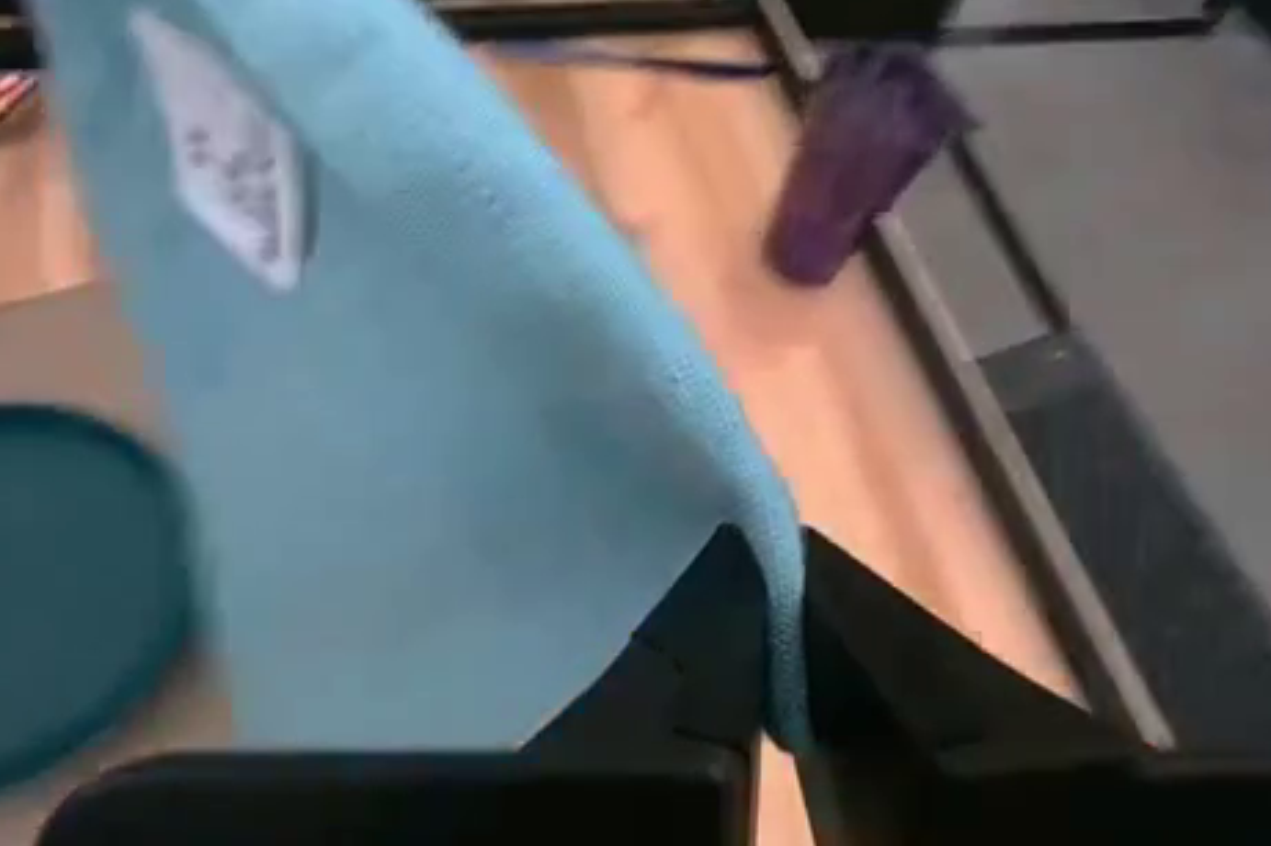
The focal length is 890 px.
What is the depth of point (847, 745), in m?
0.073
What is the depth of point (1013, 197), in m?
2.026
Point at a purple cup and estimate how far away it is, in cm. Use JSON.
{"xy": [883, 114], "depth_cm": 54.0}
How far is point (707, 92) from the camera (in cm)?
73.3
